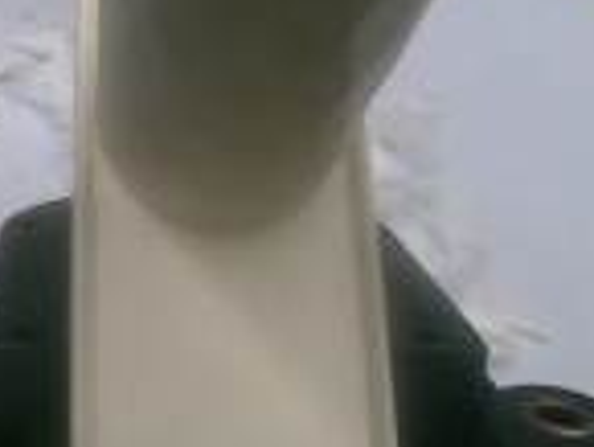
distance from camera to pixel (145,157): 3.4 in
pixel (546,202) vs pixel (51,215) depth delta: 9.3 in
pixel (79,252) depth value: 3.3 in
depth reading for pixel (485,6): 16.2 in
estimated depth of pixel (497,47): 15.5 in
